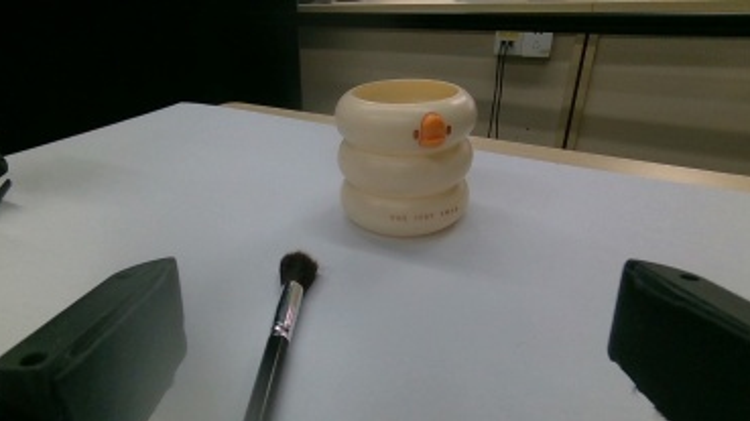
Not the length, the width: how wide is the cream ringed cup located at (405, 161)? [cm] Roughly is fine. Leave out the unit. 10
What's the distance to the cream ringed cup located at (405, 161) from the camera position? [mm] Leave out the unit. 305
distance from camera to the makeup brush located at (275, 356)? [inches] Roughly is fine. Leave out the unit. 9
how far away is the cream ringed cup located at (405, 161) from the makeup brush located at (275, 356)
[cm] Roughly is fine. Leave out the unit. 16
